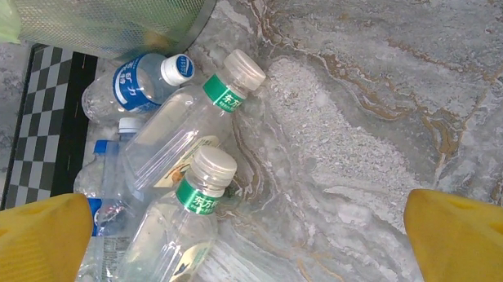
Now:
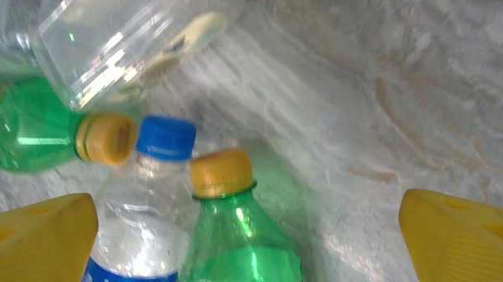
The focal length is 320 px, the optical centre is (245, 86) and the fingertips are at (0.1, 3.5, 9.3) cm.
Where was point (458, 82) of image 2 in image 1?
[338, 252]
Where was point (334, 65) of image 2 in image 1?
[273, 255]
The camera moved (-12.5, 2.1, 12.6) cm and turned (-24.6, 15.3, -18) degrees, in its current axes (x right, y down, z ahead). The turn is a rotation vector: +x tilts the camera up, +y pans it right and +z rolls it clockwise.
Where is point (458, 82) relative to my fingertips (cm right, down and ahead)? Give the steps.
In image 1: (338, 252)
Lens distortion: small
With the camera's turn undone = (338, 252) rotated by (24.6, -15.3, 18) degrees = (217, 106)
Shift in x = 217 - 458 = -241 px
Pixels from centre = 217 - 245 = -28 px
Depth = (focal length * move right - pixels from centre * move ahead) / shift = (320 * (-12.5) - (-28) * 12.6) / (-241) = (-4000 - (-352.8)) / (-241) = -3647.2 / (-241) = 15.1 cm
Right of the camera = (x - centre x) * depth / focal length = (458 - 245) * 15.1 / 320 = 10.1 cm
Down from the camera = (y - centre y) * depth / focal length = (82 - 86) * 15.1 / 320 = -0.2 cm
From the fingertips = (right, down, depth) - fingertips = (10.1, -0.2, 15.1) - (0.1, 3.5, 9.3) = (10.0, -3.7, 5.8) cm
Between the fingers? no
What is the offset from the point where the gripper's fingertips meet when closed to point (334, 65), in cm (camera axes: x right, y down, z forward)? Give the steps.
In image 1: (273, 255)
Lens distortion: small
With the camera's turn undone = (273, 255) rotated by (24.6, -15.3, 18) degrees = (160, 95)
Shift in x = 160 - 334 = -174 px
Pixels from centre = 160 - 245 = -85 px
Depth = (focal length * move right - pixels from centre * move ahead) / shift = (320 * (-12.5) - (-85) * 12.6) / (-174) = (-4000 - (-1071)) / (-174) = -2929 / (-174) = 16.8 cm
Right of the camera = (x - centre x) * depth / focal length = (334 - 245) * 16.8 / 320 = 4.7 cm
Down from the camera = (y - centre y) * depth / focal length = (65 - 86) * 16.8 / 320 = -1.1 cm
From the fingertips = (right, down, depth) - fingertips = (4.7, -1.1, 16.8) - (0.1, 3.5, 9.3) = (4.6, -4.6, 7.5) cm
Between the fingers? no
